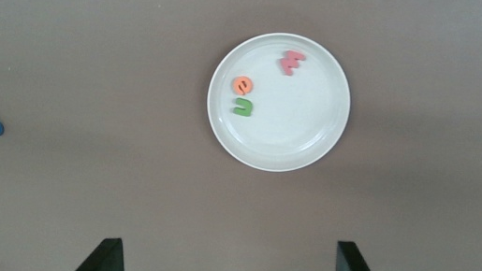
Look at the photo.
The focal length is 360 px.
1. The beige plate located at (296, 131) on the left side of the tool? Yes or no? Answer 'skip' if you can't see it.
no
